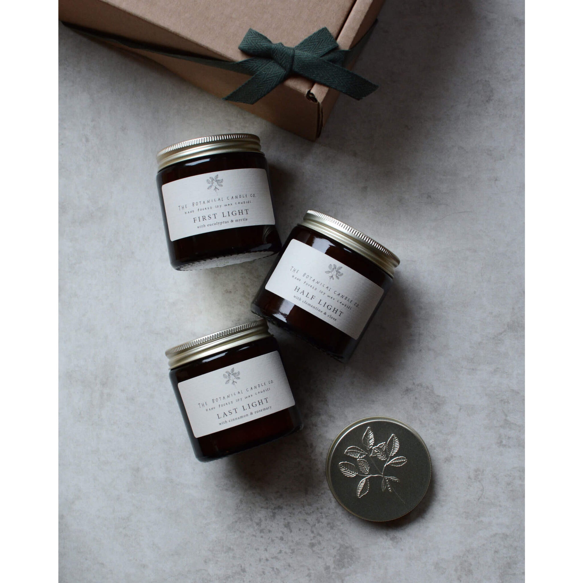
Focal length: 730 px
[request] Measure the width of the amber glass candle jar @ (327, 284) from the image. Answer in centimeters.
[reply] 6.6
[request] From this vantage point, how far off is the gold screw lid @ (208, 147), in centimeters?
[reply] 44.1
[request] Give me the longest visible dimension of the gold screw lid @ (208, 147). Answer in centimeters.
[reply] 6.4
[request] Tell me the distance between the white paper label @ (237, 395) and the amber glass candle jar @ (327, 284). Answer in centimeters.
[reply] 8.7
